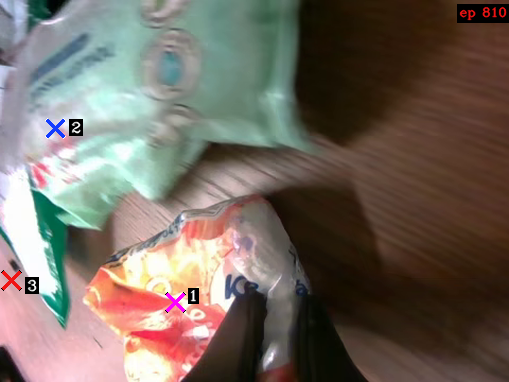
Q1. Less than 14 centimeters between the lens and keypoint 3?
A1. no

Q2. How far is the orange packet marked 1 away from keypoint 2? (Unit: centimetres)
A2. Approximately 5.8 centimeters.

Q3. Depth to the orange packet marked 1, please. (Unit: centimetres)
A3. 10.4 centimeters, roughly.

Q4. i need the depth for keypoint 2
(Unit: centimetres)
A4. I'd say 9.1 centimeters.

